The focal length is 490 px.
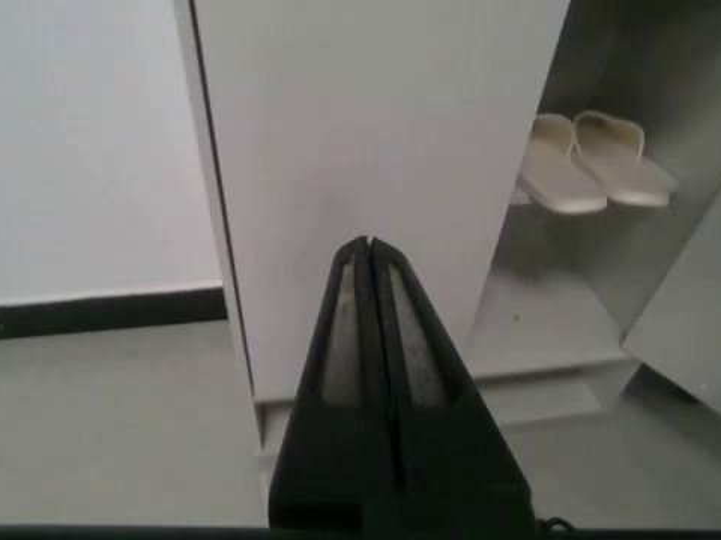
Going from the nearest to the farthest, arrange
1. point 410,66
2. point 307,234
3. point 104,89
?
point 410,66
point 307,234
point 104,89

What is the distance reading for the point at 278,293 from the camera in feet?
1.468

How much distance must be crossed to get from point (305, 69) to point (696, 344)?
531 millimetres

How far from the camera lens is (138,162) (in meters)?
0.637

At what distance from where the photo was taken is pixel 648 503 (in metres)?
0.665

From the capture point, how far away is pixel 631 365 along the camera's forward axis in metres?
0.665

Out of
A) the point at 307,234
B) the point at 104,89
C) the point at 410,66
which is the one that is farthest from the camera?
the point at 104,89

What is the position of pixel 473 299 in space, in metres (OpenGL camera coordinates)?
(0.114, -0.030, -0.511)

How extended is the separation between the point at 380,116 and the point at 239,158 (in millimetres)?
106

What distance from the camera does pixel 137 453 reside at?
0.655 metres

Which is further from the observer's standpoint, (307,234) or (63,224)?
(63,224)

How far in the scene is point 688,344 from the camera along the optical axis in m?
0.582

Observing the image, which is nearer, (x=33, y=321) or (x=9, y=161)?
(x=9, y=161)

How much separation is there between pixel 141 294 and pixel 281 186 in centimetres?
49.7

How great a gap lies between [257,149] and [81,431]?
0.556 m

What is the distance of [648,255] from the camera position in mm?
622

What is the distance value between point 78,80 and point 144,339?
41.3 centimetres

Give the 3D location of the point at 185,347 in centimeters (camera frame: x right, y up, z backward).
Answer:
(-28.7, -12.7, -78.5)

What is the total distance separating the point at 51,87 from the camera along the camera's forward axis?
0.556 m

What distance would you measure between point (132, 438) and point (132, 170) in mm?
375

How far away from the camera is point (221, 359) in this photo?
2.543 feet

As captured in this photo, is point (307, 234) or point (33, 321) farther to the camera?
point (33, 321)

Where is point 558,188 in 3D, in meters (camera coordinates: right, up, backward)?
(0.200, 0.083, -0.515)
